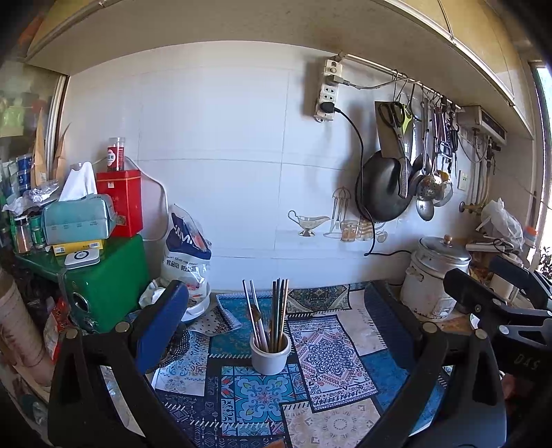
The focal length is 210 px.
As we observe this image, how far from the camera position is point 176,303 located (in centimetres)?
9.9

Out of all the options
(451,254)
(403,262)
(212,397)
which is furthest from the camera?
(403,262)

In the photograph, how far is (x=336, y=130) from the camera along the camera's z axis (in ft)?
1.876

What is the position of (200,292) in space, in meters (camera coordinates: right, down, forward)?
(-0.208, 0.192, 0.529)

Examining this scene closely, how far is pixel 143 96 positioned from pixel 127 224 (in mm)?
392

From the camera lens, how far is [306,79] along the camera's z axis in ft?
1.700

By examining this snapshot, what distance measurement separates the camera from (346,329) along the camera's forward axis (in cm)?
58.3

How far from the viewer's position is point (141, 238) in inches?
21.15

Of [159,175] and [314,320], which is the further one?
[314,320]

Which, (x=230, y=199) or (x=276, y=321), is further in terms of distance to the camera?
(x=230, y=199)

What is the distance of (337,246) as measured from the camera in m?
0.681

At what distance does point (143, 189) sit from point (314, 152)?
1.735ft

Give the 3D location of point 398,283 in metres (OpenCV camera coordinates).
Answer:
(0.516, 0.261, 0.767)

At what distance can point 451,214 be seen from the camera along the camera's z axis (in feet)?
2.348

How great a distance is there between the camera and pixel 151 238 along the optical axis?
0.592 m

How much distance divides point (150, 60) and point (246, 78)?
334 millimetres

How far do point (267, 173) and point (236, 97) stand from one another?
241mm
